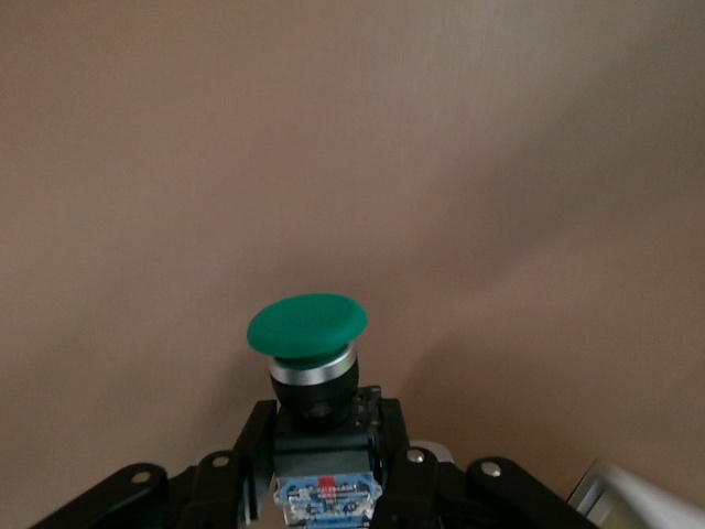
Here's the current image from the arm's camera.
Q: I'm trying to tell which is farther from the camera, the green-capped button at (306, 326) or point (496, 122). Reply in plain English.
A: It would be point (496, 122).
Q: I'm trying to tell which is farther from the camera, point (663, 485) or point (568, 24). Reply in plain English.
A: It would be point (663, 485).
Q: Let me know whether point (429, 320) is farther from the camera than 17 cm. Answer yes or no.
A: yes
Q: How far off is point (94, 227) from whoever took this picture? Reply in plain English.
A: The camera is 29.3 cm from point (94, 227).
Q: For this image, determine the depth of point (651, 285). Reply in plain English.
A: Roughly 28.3 cm from the viewpoint.
